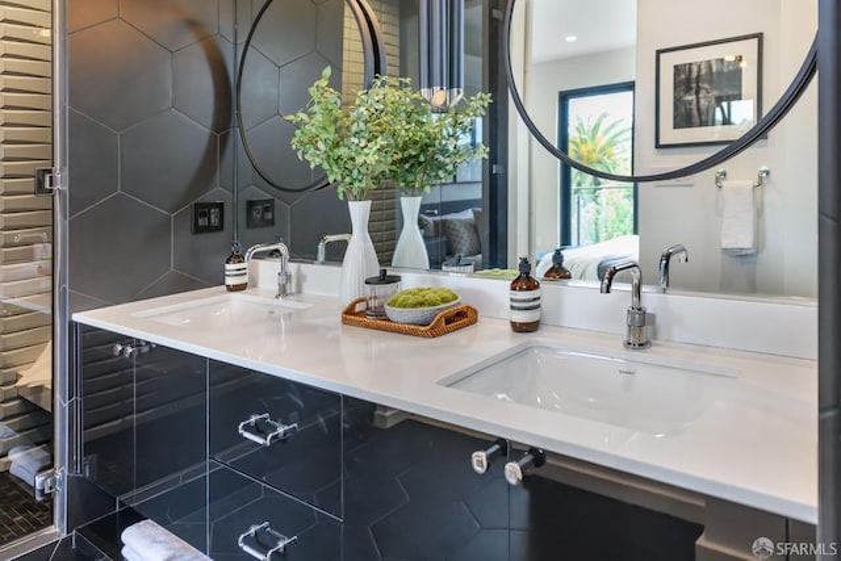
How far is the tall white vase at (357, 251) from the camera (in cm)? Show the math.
Opposite edges: (367, 200), (357, 297)
Actual size ≈ 27.3 cm
Size in the image = √((367 − 357)² + (297 − 200)²) = 98 px
Focal length ≈ 620 px
Distance from the camera = focal length × actual size ÷ size in the image = 620 × 27.3 ÷ 98 = 172.7 cm
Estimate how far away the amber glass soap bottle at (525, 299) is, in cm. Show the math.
Opposite edges: (525, 257), (525, 332)
Actual size ≈ 17.5 cm
Size in the image = 332 − 257 = 75 px
Distance from the camera = focal length × actual size ÷ size in the image = 620 × 17.5 ÷ 75 = 144.7 cm
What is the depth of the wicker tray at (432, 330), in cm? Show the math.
Opposite edges: (340, 314), (477, 321)
Actual size ≈ 33.6 cm
Size in the image = √((477 − 340)² + (321 − 314)²) = 137 px
Distance from the camera = focal length × actual size ÷ size in the image = 620 × 33.6 ÷ 137 = 152.1 cm
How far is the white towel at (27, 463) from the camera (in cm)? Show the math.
Opposite edges: (9, 465), (51, 465)
Actual size ≈ 13.8 cm
Size in the image = 51 − 9 = 42 px
Distance from the camera = focal length × actual size ÷ size in the image = 620 × 13.8 ÷ 42 = 203.7 cm
